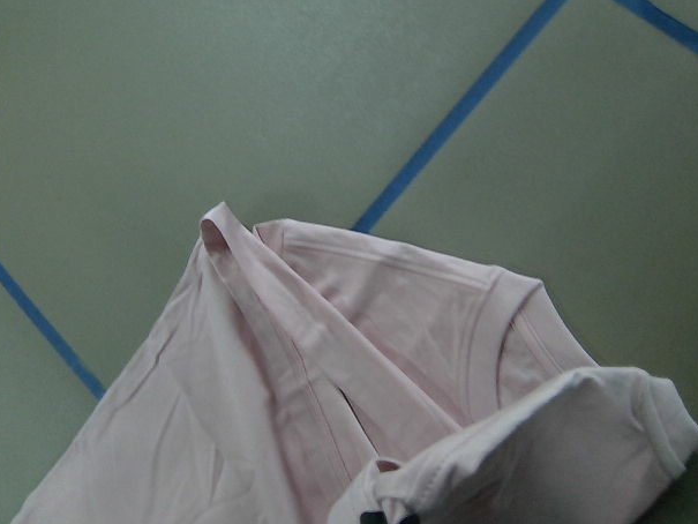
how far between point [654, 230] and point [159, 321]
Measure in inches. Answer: 11.8 in
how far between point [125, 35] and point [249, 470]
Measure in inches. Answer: 12.2 in
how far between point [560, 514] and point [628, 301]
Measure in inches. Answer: 4.4 in
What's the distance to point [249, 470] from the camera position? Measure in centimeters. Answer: 31.6 cm
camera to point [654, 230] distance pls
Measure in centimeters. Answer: 28.0 cm
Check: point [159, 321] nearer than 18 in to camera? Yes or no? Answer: Yes
